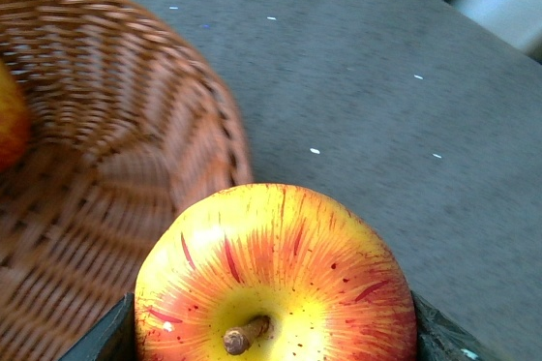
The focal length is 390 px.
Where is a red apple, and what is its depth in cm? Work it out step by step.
Location: (274, 261)
Edges: (135, 317), (414, 317)
Size in pixels = 414 - 135 = 279 px
Actual size ≈ 6.2 cm
Distance from the camera = focal length × actual size / size in pixels = 390 × 6.2 / 279 = 8.7 cm
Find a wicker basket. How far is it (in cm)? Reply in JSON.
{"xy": [33, 250], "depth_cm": 21.7}
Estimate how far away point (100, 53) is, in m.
0.232
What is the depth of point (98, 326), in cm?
8.1
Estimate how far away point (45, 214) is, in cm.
22.3
